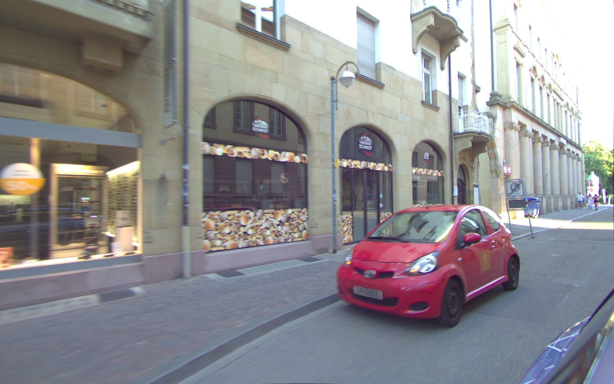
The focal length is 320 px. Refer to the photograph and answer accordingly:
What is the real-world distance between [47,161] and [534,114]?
101 ft

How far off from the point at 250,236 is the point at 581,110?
167ft

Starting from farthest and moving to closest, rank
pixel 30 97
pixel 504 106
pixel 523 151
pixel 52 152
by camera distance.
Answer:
pixel 523 151
pixel 504 106
pixel 52 152
pixel 30 97

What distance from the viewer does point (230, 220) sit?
22.6 ft

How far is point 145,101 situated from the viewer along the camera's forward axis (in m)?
5.66

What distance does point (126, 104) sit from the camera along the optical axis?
549 cm

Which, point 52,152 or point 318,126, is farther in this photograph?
point 52,152

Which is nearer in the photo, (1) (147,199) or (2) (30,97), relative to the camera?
(1) (147,199)

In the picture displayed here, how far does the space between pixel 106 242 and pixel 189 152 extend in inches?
84.8

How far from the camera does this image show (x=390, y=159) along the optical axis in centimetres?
1139

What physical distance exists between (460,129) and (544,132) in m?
16.6

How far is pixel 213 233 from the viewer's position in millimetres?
6625

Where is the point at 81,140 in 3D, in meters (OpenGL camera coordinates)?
(-3.61, 0.75, -5.16)

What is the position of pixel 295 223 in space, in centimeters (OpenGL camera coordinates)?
(-17, -87, -808)

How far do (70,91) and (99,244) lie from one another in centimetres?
286

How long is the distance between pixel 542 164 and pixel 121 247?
2964 centimetres

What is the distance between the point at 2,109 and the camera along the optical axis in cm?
593

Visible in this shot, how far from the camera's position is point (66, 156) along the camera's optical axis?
14.3 meters

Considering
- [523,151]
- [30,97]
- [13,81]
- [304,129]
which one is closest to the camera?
[13,81]

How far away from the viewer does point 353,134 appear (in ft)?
39.0

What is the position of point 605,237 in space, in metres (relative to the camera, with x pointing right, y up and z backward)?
(10.95, -1.71, -11.48)

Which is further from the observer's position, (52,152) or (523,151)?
(523,151)

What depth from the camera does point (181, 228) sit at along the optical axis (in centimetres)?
597
